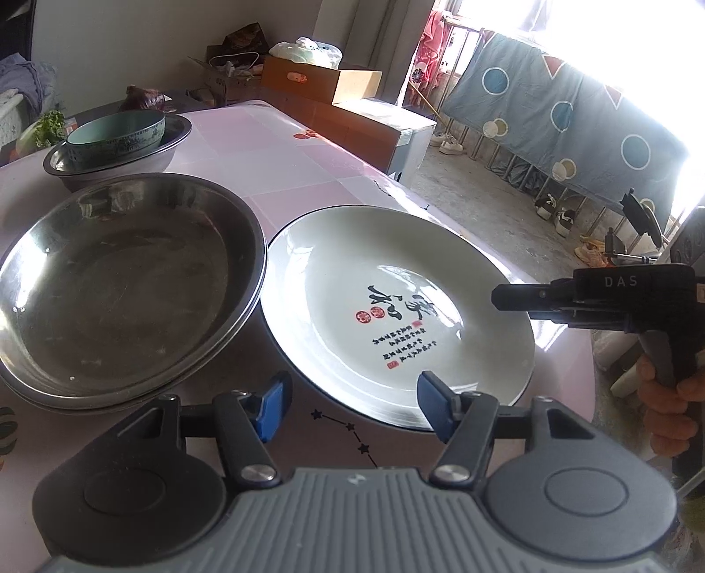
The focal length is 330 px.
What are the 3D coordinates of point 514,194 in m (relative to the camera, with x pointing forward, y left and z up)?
(1.986, -1.100, 0.734)

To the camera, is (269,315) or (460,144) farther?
(460,144)

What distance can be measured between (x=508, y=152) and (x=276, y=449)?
2.504m

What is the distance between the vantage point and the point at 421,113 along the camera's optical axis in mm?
2328

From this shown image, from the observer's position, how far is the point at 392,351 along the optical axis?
0.602 feet

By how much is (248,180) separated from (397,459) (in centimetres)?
28.8

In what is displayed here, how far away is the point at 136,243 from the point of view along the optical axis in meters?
0.206

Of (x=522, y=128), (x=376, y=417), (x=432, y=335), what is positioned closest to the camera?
(x=376, y=417)

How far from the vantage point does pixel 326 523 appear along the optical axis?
0.046 m

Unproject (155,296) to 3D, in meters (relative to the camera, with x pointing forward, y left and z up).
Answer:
(0.184, 0.129, 0.003)

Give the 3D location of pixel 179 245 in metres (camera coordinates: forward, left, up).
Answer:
(0.214, 0.129, 0.040)

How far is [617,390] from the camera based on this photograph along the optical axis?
0.863m

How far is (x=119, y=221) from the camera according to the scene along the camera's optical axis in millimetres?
201

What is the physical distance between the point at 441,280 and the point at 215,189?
0.586 ft

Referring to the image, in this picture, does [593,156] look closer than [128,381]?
No

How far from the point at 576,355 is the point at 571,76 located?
222.8cm

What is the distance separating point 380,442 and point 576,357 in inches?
8.60

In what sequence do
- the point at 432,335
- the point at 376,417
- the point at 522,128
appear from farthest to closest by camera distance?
1. the point at 522,128
2. the point at 432,335
3. the point at 376,417

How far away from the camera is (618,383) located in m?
0.864

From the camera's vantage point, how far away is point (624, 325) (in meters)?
0.156

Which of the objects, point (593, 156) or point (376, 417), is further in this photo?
point (593, 156)

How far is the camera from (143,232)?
0.211 meters

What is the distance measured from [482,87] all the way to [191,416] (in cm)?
259.1
